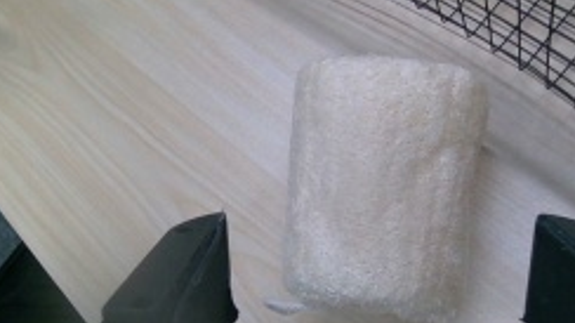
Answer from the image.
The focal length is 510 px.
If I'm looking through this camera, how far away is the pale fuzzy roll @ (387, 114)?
14.8 centimeters.

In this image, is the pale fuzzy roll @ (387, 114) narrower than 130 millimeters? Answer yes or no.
Yes.

